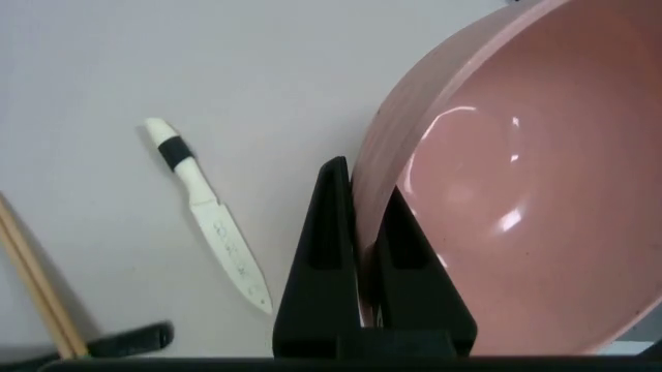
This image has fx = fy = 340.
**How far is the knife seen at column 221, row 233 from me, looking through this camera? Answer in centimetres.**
28.9

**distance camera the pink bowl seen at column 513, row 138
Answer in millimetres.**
145

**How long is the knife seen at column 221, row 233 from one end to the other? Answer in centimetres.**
19.8

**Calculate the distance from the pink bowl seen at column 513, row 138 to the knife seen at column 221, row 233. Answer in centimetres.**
23.0

